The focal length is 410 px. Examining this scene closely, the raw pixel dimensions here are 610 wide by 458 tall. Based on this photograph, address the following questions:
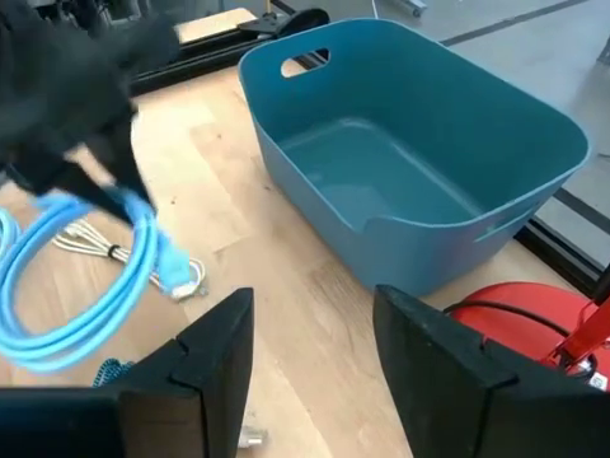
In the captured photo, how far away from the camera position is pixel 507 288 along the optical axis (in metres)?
0.346

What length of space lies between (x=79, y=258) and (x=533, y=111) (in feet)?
1.362

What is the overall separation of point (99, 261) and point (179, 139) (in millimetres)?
191

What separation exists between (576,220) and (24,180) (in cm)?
180.5

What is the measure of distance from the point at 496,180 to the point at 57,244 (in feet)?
1.383

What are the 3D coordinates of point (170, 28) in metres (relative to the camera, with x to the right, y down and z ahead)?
(-0.082, -0.122, 0.243)

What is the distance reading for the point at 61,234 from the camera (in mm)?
397

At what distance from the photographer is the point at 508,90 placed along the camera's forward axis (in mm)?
347

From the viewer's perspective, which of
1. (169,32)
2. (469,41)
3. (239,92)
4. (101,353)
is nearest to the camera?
(169,32)

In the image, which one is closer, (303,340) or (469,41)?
(303,340)

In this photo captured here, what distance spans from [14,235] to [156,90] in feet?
0.951

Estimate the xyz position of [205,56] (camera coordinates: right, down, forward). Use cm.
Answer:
(-15.0, -25.6, 59.9)

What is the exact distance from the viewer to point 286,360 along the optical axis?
1.038 ft

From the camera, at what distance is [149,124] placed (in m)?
0.518

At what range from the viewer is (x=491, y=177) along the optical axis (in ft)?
1.279

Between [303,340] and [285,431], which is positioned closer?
[285,431]

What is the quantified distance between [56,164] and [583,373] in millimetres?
335

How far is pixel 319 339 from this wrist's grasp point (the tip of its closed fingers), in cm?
23.0

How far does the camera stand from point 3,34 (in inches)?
7.21

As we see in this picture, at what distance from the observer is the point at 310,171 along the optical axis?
0.458 metres

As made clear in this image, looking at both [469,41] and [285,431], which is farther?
[469,41]

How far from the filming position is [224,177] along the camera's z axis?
0.452 metres

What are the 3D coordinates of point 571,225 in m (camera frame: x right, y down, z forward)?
(0.974, -0.011, 1.582)

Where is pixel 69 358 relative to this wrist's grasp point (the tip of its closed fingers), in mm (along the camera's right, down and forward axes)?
(-132, 52, 105)

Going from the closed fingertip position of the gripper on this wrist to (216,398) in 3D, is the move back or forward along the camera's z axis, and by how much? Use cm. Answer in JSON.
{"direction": "back", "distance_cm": 4.5}

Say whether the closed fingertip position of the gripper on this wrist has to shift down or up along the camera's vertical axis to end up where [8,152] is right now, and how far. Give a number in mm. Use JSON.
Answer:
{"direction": "up", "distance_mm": 59}

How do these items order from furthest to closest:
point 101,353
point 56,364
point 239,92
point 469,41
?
point 469,41, point 239,92, point 101,353, point 56,364
